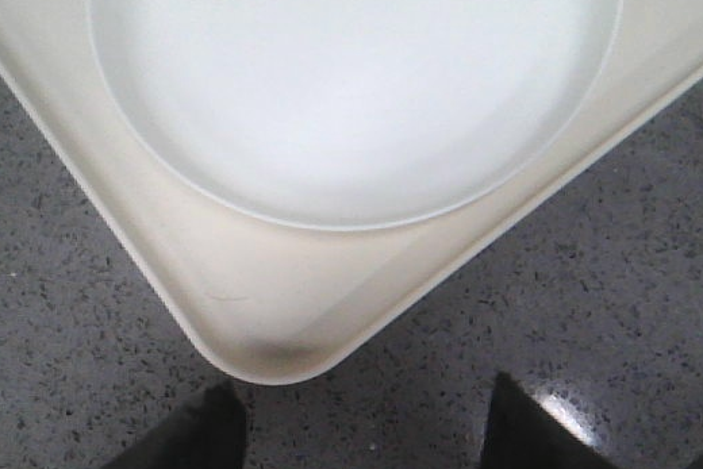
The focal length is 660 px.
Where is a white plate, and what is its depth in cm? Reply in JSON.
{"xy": [314, 108], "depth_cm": 24.3}
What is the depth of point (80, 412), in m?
0.230
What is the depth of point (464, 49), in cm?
24.2
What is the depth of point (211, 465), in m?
0.109
